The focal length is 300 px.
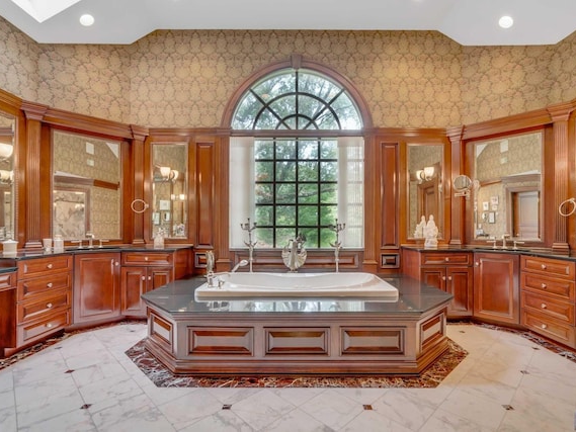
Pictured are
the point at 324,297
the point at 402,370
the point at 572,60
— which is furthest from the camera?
the point at 572,60

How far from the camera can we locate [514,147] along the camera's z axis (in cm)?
366

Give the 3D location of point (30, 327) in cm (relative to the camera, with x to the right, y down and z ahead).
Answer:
(-243, 105, 290)

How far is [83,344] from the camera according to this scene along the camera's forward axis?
3.01 meters

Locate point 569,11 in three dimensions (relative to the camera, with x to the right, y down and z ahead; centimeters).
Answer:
(301, -218, 307)

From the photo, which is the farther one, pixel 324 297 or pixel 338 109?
pixel 338 109

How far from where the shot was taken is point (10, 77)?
3.37 m

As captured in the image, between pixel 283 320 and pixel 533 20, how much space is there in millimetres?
4216

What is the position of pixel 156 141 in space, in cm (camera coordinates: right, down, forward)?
(-181, -104, 419)

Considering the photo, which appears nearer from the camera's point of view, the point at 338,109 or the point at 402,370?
the point at 402,370

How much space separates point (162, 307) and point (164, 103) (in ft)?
9.78

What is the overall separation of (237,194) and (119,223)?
1.61 m

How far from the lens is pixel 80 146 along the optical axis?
12.7 feet

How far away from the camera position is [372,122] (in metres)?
4.03

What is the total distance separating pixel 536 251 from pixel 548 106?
1.65m

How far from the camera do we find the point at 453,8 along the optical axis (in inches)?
139

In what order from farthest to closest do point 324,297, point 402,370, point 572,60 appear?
point 572,60
point 324,297
point 402,370

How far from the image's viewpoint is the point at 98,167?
13.1ft

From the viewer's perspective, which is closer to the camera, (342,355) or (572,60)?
(342,355)

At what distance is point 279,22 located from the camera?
154 inches

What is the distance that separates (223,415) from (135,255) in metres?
2.45

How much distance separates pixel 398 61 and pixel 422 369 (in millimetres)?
3809

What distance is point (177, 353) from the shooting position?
2311 millimetres
